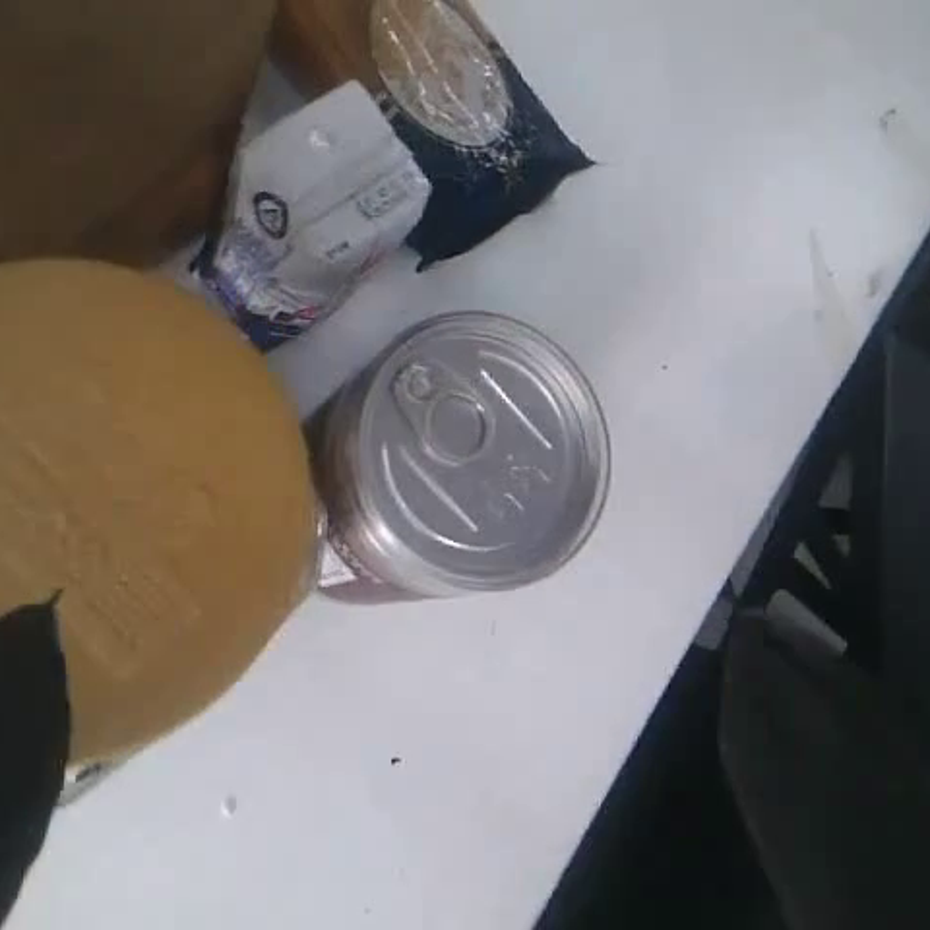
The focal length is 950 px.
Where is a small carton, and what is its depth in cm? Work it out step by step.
Pixel: (314, 194)
Edges: (245, 148), (366, 277)
Apparent size = √((366 - 245)² + (277 - 148)²) = 177 px
True size ≈ 5.3 cm
Depth = focal length × true size / apparent size = 950 × 5.3 / 177 = 28.4 cm
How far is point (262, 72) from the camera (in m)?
0.387
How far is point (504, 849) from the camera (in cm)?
34.4
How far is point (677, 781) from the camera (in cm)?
39.7
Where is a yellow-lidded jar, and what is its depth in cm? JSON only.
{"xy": [43, 485], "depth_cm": 17.4}
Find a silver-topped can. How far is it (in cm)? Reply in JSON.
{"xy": [479, 456], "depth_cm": 25.0}
